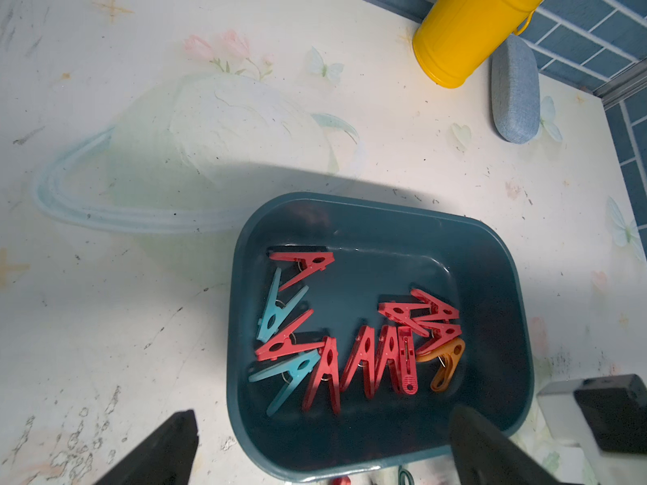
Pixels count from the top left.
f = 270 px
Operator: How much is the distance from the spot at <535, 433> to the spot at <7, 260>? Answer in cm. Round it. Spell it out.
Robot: Forty-nine centimetres
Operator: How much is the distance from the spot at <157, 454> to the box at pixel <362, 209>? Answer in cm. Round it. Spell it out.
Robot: Seventeen centimetres
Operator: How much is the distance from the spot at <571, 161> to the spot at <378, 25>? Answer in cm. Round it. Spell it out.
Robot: Thirty-eight centimetres
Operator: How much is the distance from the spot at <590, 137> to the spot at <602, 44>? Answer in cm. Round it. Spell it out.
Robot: Fourteen centimetres
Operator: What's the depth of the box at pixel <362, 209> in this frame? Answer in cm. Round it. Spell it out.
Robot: Twenty-one centimetres
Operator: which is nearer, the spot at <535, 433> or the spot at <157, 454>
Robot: The spot at <157, 454>
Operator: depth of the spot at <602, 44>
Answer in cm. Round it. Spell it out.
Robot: Forty-eight centimetres
